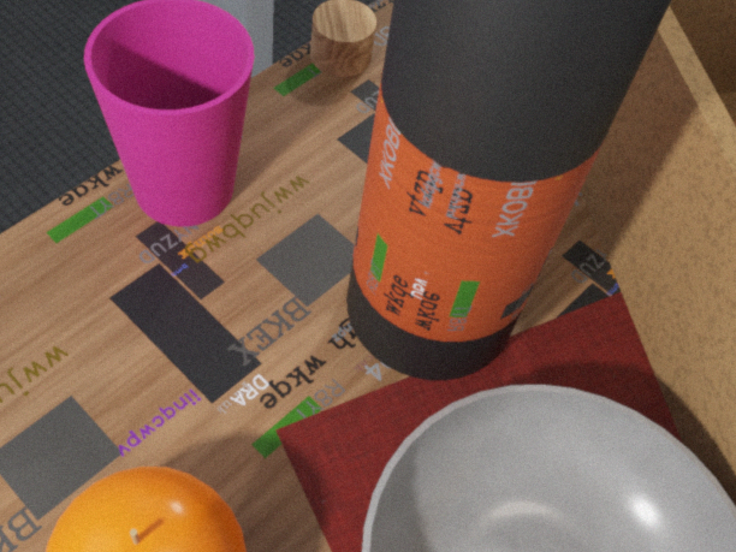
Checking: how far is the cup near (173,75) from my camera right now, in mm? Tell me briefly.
Looks like 468 millimetres.
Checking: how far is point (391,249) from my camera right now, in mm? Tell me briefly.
Looks like 377 millimetres.
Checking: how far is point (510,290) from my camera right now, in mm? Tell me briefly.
Looks like 387 millimetres.
